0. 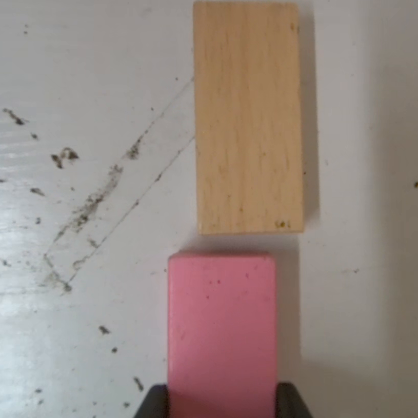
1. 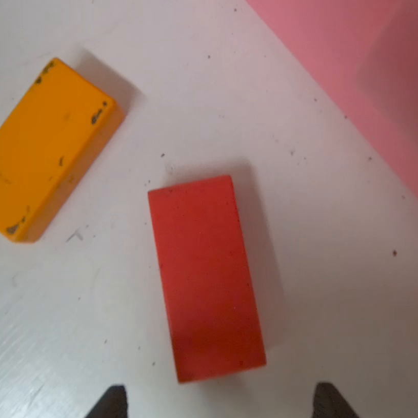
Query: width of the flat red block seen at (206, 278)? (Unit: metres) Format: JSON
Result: {"result_m": 0.030}
